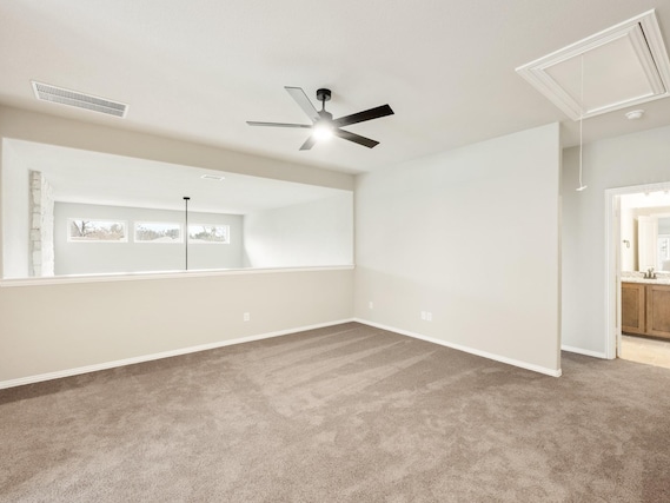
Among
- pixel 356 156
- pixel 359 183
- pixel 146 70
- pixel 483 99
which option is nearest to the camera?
pixel 146 70

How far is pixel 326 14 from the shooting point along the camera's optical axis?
6.18 feet

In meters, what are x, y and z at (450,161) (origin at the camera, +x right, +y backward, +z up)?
(1.57, -4.45, 1.22)

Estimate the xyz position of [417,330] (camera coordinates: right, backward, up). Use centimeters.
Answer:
(124, -490, -118)

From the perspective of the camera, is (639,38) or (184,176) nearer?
(639,38)

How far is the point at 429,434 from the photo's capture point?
2380 mm

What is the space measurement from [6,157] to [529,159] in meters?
5.55

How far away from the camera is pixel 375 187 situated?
5.58 m

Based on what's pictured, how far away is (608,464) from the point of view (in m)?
2.04

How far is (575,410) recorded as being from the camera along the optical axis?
2.73 m

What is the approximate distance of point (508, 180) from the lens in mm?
3862

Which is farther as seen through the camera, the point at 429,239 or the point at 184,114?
the point at 429,239

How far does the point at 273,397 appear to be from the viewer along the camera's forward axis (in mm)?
2970

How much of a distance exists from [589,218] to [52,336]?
6.33 m

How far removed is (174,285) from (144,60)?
265cm

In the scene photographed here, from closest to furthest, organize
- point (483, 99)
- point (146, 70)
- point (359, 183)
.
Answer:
1. point (146, 70)
2. point (483, 99)
3. point (359, 183)

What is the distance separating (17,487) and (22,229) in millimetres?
3474

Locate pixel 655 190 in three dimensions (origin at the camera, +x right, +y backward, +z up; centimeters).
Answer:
(354, -359, 68)

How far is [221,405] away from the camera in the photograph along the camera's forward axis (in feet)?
9.26

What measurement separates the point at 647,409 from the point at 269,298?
14.2 ft

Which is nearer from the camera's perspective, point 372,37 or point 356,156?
point 372,37

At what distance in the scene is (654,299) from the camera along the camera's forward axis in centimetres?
474

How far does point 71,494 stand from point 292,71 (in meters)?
2.98
